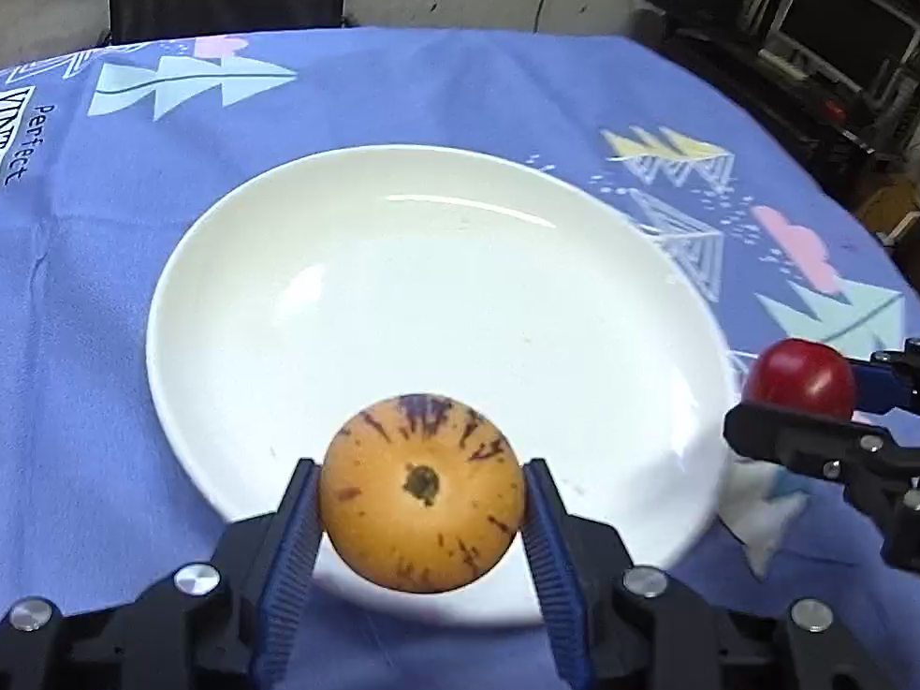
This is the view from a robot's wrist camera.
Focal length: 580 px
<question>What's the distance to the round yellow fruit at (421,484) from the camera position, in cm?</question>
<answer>I'd estimate 10.7 centimeters.</answer>
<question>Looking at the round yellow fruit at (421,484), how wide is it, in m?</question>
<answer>Something like 0.041 meters.</answer>
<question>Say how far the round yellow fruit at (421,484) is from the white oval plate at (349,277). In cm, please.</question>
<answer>Roughly 18.5 centimeters.</answer>
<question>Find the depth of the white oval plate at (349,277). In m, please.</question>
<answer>Somewhere near 0.281 meters.</answer>
